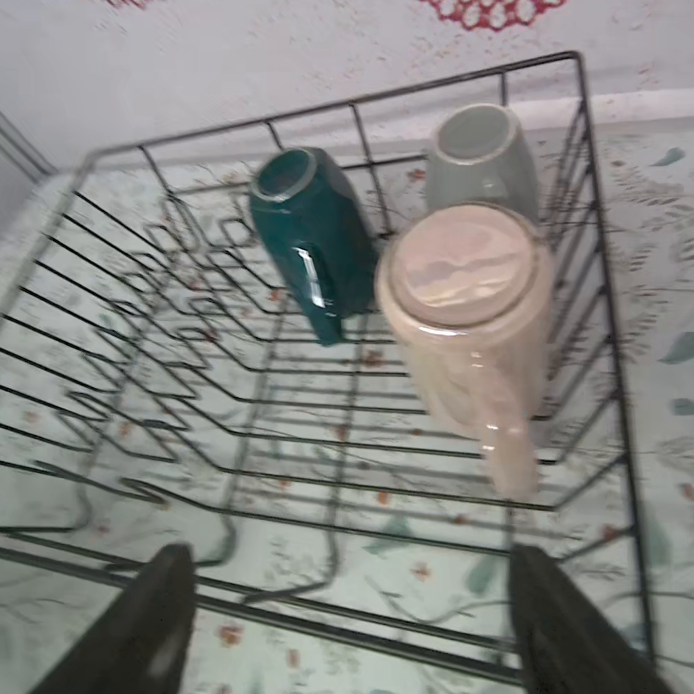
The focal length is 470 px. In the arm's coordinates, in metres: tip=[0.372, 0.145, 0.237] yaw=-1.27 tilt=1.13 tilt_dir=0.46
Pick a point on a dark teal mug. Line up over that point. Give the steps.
Dark teal mug: pixel (303, 201)
Going straight down, the gripper lands at: (481, 649)
Error right in the image ≈ -0.066 m
Error up in the image ≈ 0.222 m
Image right, in the arm's axes = (cos(yaw), sin(yaw)) = (cos(-1.27), sin(-1.27)) = (0.296, -0.955)
Image up, in the arm's axes = (-sin(yaw), cos(yaw)) = (0.955, 0.296)
Move = error right × image right + error up × image up = -0.066 × (0.296, -0.955) + 0.222 × (0.955, 0.296) = (0.192, 0.129) m
New position = tip + move = (0.372, 0.145) + (0.192, 0.129) = (0.564, 0.274) m
Length of the move = √(0.192² + 0.129²) = 0.231 m
Lined up already (within 0.02 m)? 0.231 ≥ 0.02, so no
